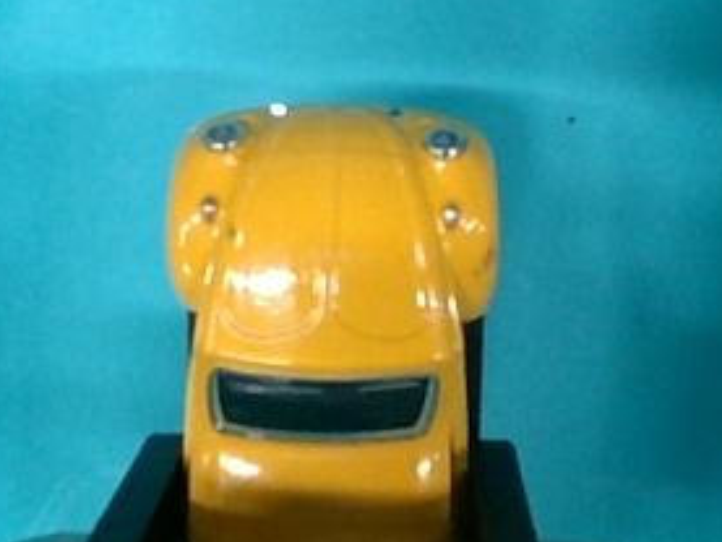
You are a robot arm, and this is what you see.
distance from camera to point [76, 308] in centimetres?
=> About 22.3 cm
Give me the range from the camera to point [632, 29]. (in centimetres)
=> About 19.3 cm
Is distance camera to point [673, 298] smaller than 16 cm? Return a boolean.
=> False
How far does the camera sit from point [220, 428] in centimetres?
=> About 13.4 cm
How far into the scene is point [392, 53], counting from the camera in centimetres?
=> About 19.9 cm
